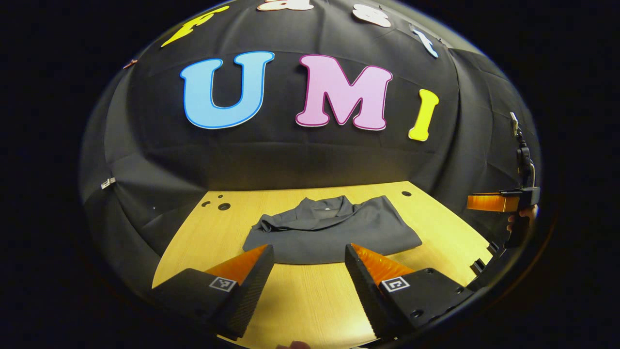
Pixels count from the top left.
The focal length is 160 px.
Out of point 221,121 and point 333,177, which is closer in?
point 221,121
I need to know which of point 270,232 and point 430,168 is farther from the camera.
point 430,168
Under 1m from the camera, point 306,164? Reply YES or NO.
YES
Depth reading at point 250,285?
0.074m
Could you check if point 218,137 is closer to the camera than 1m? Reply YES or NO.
YES
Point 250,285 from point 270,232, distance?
0.385m
